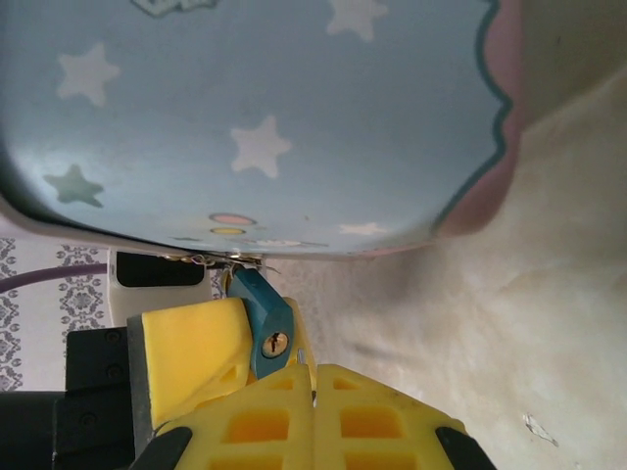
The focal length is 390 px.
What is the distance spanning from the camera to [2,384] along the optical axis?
2.129 feet

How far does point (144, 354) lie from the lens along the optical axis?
11.3cm

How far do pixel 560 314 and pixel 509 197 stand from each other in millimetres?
38

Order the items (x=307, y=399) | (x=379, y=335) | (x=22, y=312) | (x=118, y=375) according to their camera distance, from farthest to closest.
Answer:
(x=22, y=312)
(x=379, y=335)
(x=118, y=375)
(x=307, y=399)

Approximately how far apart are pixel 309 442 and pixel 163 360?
0.208ft

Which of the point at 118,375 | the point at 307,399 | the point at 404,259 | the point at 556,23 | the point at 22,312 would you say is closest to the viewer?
the point at 307,399

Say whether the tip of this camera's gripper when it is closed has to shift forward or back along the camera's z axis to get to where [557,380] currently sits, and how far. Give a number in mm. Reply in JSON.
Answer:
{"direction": "forward", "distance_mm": 18}

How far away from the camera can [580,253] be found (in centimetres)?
10.0

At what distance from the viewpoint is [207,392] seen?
4.12 inches

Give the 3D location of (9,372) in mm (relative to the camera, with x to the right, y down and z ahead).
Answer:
(-522, 229, 653)

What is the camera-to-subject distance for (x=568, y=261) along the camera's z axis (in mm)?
104

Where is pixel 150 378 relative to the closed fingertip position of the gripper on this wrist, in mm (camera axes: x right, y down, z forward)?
(-47, 4, 15)

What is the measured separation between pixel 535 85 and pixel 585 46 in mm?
15

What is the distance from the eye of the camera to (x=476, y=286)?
14.2cm

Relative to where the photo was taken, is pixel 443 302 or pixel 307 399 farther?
pixel 443 302

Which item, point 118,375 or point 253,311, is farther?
point 118,375

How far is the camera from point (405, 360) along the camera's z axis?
208mm

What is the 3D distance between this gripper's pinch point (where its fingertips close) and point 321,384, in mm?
16

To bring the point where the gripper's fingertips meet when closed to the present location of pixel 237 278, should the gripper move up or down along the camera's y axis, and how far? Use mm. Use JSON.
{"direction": "up", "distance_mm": 24}

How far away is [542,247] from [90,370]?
0.543ft

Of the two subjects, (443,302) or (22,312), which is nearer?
(443,302)

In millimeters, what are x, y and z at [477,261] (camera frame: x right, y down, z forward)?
(60, 8, 140)

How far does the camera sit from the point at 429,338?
7.09 inches

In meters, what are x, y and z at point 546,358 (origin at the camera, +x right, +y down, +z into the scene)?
(0.070, 0.036, 0.115)

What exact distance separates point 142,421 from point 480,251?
125mm

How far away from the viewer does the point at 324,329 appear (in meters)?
0.366

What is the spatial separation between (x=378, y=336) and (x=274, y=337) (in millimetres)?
146
